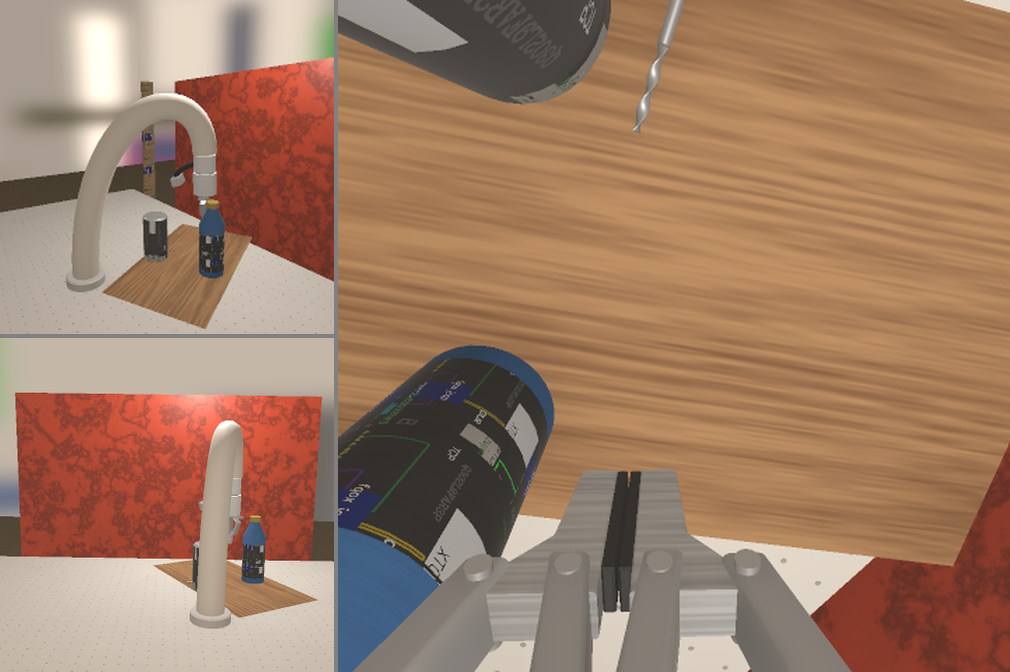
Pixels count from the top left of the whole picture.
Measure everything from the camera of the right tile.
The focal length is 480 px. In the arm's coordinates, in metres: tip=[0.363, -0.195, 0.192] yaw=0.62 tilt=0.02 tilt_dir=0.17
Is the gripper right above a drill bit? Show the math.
Drill bit: at (656, 66)
Spot straight below the gripper: (642, 346)
Offset right in the picture ≈ 0.007 m
Offset up in the picture ≈ 0.106 m
Picture right, in the arm's axes = (cos(yaw), sin(yaw)) = (cos(0.62), sin(0.62)) = (0.814, 0.581)
Picture up, in the arm's axes = (-sin(yaw), cos(yaw)) = (-0.581, 0.814)
Move = offset right × picture right + offset up × picture up = 0.007 × (0.814, 0.581) + 0.106 × (-0.581, 0.814) = (-0.056, 0.090) m
New position = tip + move = (0.363, -0.195) + (-0.056, 0.090) = (0.307, -0.105) m
Distance to move = √((-0.056)² + 0.090²) = 0.106 m
Lined up (within 0.02 m)? 0.106 ≥ 0.02, so no
